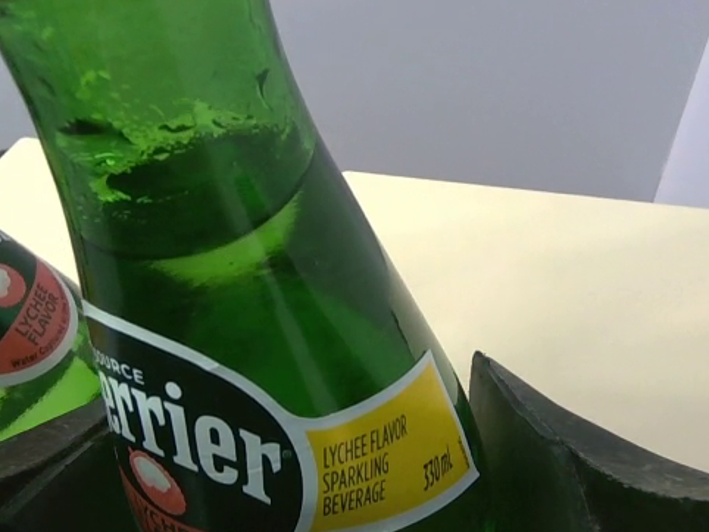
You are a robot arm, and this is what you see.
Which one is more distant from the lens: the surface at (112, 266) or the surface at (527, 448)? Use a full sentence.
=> Of the pair the surface at (112, 266) and the surface at (527, 448), the one farther out is the surface at (527, 448).
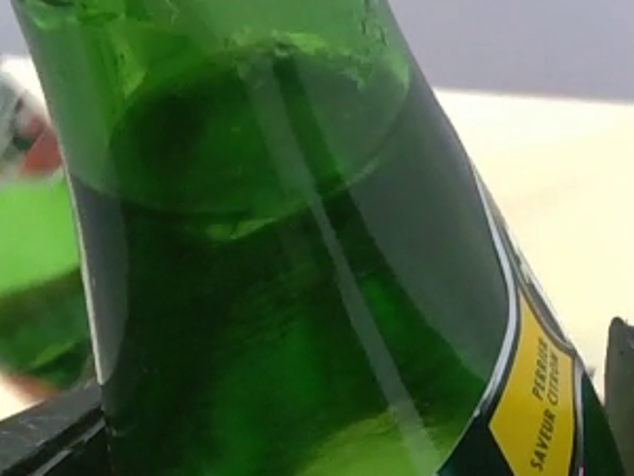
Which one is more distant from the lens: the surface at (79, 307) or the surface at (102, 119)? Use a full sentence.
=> Of the pair the surface at (79, 307) and the surface at (102, 119), the one farther out is the surface at (79, 307).
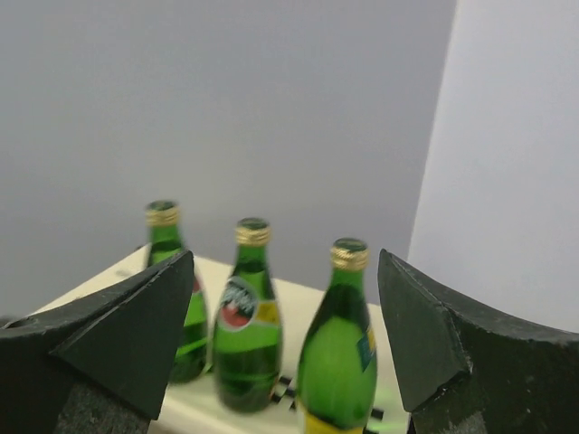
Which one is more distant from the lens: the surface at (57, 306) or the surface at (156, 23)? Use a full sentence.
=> Of the pair the surface at (57, 306) and the surface at (156, 23), the one farther out is the surface at (156, 23).
